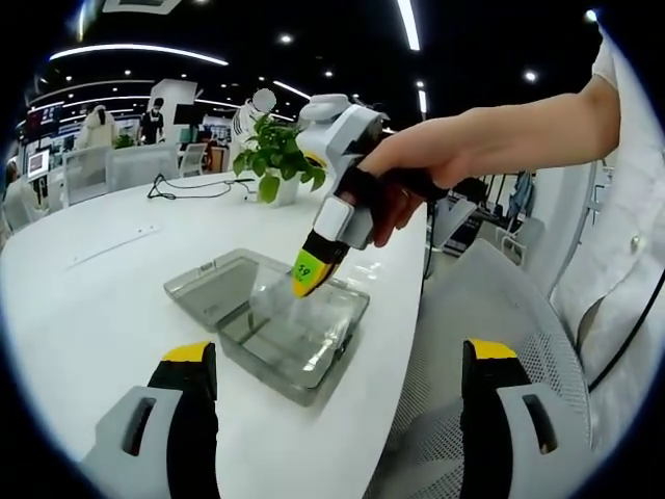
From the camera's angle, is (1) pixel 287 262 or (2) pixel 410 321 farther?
(1) pixel 287 262

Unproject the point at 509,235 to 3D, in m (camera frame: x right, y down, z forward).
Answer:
(1.941, -0.142, 1.895)

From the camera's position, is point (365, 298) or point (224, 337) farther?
point (365, 298)

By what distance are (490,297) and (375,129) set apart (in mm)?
252

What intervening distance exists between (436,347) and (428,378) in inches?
2.09

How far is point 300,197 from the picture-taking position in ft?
2.968

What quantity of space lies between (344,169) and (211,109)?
5.891m

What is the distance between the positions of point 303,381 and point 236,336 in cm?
8.9

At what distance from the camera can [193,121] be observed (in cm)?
260.5

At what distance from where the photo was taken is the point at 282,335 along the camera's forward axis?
0.246 m

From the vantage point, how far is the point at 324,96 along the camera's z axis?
0.561ft

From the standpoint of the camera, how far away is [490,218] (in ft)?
7.701

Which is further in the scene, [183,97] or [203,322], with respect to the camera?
[183,97]

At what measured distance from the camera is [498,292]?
22.9 centimetres

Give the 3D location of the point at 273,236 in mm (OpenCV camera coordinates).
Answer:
(-147, -27, 495)

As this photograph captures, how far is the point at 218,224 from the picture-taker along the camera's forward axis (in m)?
0.492

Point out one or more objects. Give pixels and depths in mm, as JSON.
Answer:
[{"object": "box", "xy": [207, 295], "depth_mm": 238}]

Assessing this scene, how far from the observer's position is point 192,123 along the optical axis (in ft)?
8.542
